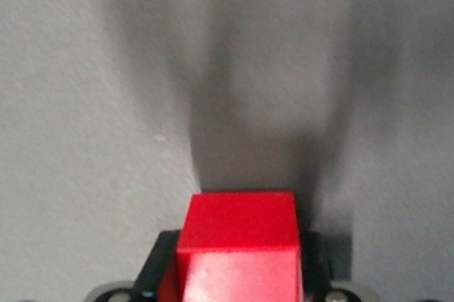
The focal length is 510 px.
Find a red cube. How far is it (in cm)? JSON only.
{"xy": [240, 273], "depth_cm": 13.7}
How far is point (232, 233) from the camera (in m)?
0.142
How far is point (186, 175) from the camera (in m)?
0.173
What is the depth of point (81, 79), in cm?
16.2
